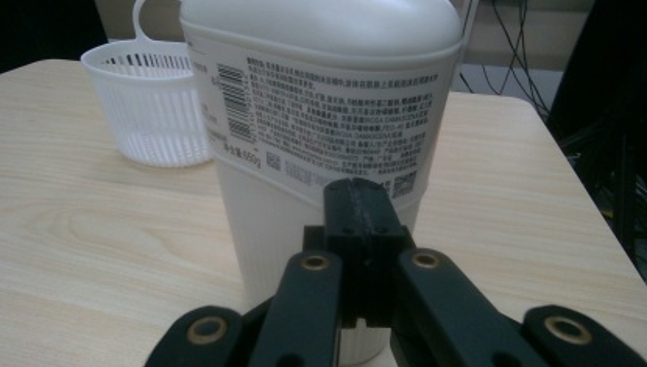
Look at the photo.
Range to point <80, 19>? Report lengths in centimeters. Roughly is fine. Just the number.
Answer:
124
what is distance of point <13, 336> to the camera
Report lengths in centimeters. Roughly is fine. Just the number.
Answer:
20
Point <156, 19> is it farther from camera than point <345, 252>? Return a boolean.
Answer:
true
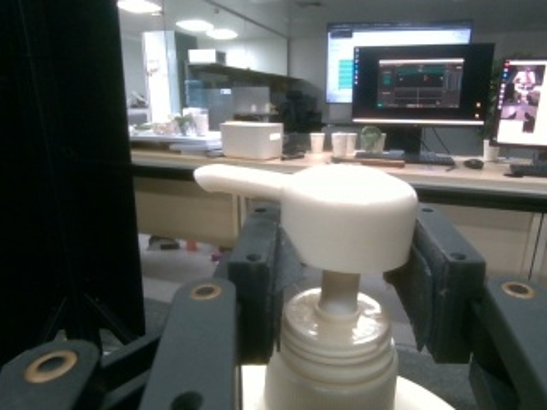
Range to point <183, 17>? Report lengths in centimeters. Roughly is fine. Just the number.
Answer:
442
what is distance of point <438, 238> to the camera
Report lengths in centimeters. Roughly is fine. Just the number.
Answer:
8
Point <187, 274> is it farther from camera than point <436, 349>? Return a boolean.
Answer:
true
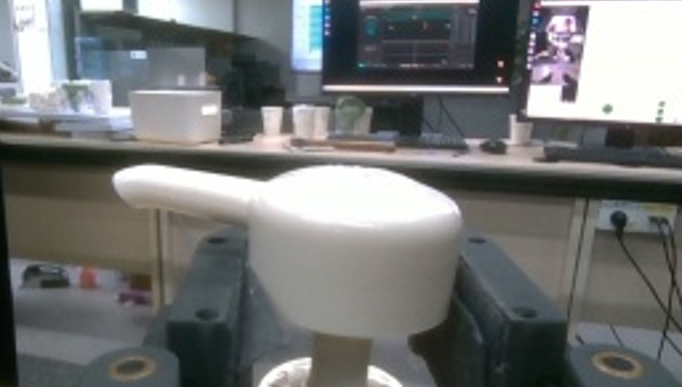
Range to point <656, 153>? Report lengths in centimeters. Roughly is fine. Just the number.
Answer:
179
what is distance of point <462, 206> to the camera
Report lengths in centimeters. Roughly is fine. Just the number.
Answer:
160
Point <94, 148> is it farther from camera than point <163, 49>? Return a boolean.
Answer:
false
